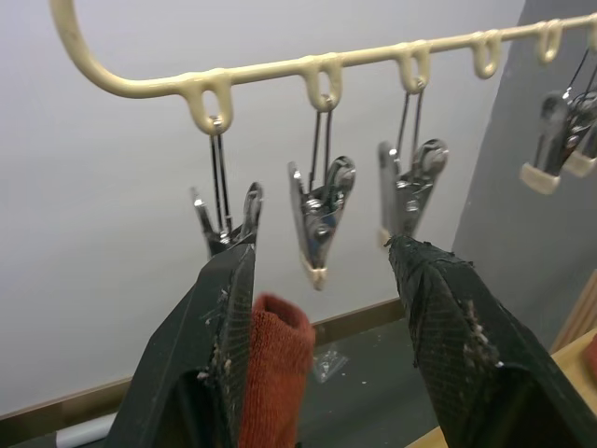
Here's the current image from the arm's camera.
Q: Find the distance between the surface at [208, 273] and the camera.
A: about 3.1 inches
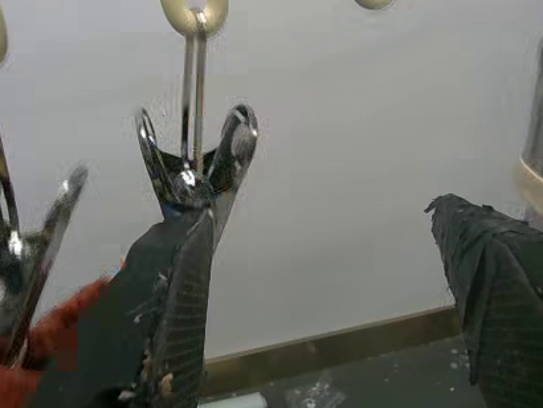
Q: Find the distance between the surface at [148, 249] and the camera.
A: about 3.2 inches
